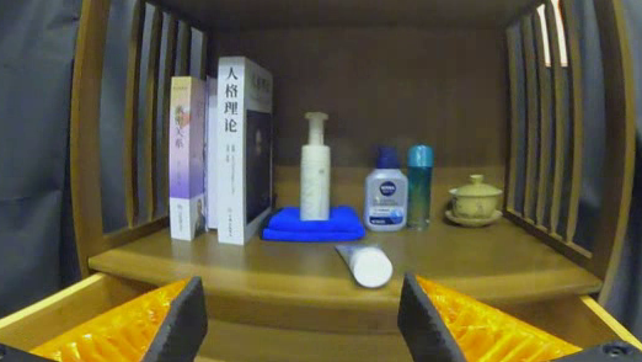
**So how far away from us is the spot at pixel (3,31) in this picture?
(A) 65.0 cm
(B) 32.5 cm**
A

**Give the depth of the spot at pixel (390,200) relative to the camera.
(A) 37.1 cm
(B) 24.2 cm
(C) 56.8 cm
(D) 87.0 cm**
C

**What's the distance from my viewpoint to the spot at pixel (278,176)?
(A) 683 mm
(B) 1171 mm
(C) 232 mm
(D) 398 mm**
A

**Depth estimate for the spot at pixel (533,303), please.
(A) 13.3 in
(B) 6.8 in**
A

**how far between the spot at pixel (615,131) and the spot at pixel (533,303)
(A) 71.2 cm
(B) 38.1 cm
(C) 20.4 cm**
C

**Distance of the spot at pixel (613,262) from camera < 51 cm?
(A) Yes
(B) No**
A

